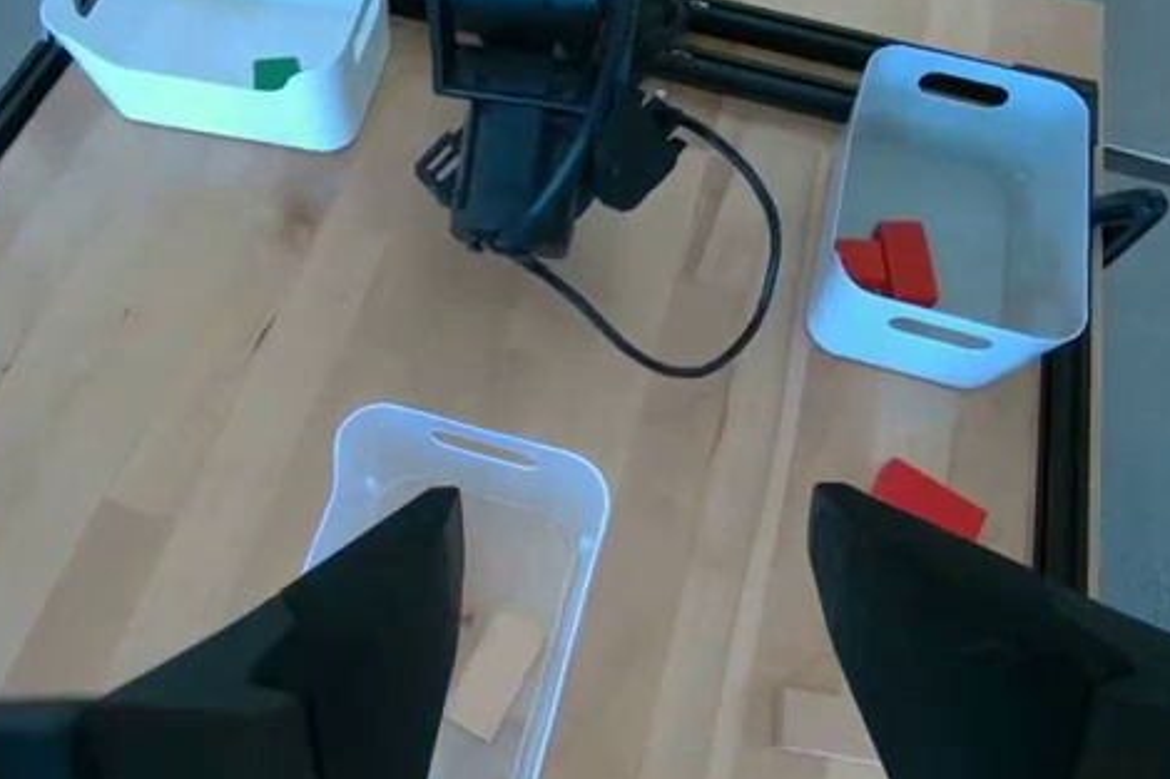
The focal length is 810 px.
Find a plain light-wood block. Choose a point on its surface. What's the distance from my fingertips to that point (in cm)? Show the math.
Where the fingertips would meet: at (640, 531), depth ≈ 10.9 cm
Plain light-wood block: at (509, 643), depth ≈ 42.3 cm
Forward = object depth - fingertip depth = 42.3 - 10.9 = 31.4 cm
Right of the fingertips ≈ -3.8 cm
Down from the fingertips ≈ 11.2 cm
Distance = sqrt(forward^2 + right^2 + down^2) = sqrt(31.4^2 + (-3.8)^2 + 11.2^2) = 33.6 cm
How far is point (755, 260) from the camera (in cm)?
54.5
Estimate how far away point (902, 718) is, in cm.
8.3
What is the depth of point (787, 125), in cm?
59.4
